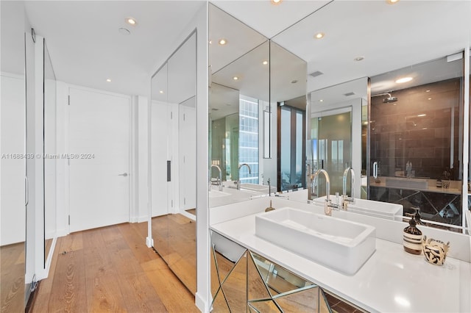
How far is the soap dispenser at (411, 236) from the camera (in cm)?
106.4
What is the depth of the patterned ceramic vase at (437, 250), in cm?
96.8
